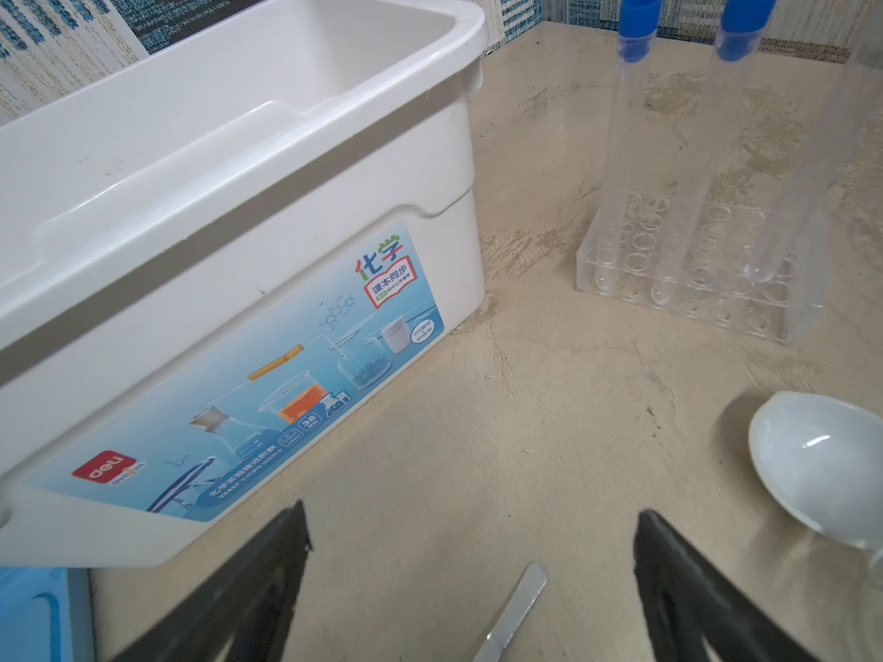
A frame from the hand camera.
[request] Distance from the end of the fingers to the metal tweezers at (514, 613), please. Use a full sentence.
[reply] Measured at the fingertips, my distance to the metal tweezers at (514, 613) is 119 millimeters.
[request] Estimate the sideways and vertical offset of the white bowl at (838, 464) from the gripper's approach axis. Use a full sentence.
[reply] To center the white bowl at (838, 464) on the tool axis, the gripper moves 178 millimeters right and 49 millimeters down.
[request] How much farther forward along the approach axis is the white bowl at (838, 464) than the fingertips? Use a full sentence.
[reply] The fingertips would draw level with the white bowl at (838, 464) after a forward move of 65 millimeters.
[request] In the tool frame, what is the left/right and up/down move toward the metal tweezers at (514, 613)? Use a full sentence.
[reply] To center the metal tweezers at (514, 613) on the tool axis, the gripper moves 23 millimeters right and 110 millimeters down.
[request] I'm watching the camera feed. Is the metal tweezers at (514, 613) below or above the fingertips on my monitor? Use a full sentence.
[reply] In the image, the metal tweezers at (514, 613) is below the fingertips.
